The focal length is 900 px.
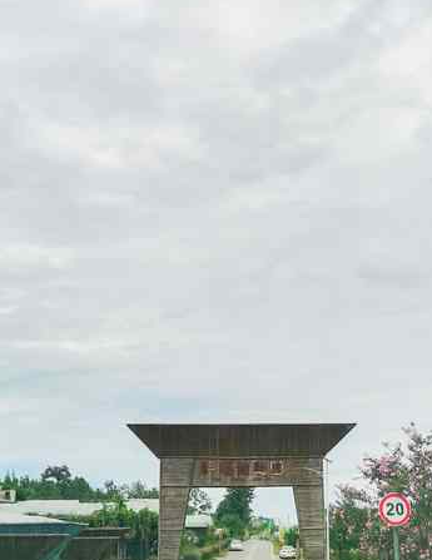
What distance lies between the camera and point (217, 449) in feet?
157

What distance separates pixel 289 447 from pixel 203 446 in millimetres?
4539

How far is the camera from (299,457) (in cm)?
4743

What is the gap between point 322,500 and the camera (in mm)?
47514

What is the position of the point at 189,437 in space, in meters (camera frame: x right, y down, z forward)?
(-1.38, 8.33, 47.95)

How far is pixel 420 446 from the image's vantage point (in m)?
20.0

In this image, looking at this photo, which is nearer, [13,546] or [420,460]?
[420,460]

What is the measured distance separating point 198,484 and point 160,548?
150 inches

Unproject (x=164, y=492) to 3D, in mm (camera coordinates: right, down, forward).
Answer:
(-2700, 11209, 47970)

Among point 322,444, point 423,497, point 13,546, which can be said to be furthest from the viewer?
point 322,444

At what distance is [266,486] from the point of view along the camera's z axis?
154 feet

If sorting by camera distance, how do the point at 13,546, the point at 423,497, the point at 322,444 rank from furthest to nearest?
the point at 322,444 > the point at 13,546 > the point at 423,497

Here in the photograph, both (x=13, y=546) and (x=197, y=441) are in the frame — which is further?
(x=197, y=441)

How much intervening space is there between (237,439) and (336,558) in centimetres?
3162

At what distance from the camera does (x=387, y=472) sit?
789 inches

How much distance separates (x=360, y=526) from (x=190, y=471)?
90.0ft

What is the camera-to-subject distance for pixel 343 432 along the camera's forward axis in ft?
154

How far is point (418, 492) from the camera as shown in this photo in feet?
64.4

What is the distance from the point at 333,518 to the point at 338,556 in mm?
52713

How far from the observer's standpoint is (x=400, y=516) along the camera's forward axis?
18.2 m

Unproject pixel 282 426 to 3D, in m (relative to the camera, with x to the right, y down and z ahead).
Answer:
(3.45, 7.62, 47.22)

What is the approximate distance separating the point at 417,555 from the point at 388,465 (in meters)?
1.94

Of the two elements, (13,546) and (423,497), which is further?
(13,546)
